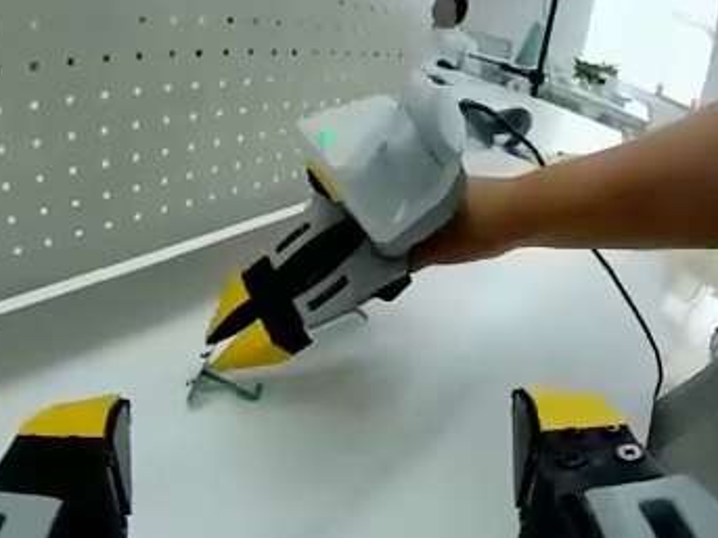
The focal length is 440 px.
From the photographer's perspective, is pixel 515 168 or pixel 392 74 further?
pixel 515 168

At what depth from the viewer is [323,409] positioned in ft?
0.917

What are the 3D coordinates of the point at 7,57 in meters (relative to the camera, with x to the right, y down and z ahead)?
(-0.205, -0.115, 0.175)

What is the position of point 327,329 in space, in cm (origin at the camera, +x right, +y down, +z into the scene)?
(-1.7, 3.4, 24.6)

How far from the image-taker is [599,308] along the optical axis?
0.444 metres

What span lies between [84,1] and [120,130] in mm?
98

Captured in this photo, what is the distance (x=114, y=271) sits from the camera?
326mm

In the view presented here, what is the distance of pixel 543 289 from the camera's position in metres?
0.454

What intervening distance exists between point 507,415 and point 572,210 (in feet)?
0.503

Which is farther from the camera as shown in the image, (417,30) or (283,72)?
(417,30)

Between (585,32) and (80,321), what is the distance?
231.53 inches

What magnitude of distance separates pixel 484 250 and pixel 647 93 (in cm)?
568.8

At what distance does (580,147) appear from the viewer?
1103 mm

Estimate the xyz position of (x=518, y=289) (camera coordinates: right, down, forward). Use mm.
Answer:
(167, 26, 447)

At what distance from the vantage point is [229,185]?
0.384 m

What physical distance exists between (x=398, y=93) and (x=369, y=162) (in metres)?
0.381

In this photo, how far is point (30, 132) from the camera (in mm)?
213

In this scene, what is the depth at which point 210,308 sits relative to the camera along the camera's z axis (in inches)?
13.00

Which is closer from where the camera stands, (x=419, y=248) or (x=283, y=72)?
(x=419, y=248)

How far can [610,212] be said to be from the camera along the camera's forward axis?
233 mm

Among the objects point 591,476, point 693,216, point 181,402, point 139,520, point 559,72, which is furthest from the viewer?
point 559,72

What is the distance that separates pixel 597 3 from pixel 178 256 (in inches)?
230.94

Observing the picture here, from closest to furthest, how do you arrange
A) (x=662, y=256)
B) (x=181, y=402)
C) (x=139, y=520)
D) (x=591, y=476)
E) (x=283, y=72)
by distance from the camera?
(x=591, y=476), (x=139, y=520), (x=181, y=402), (x=283, y=72), (x=662, y=256)
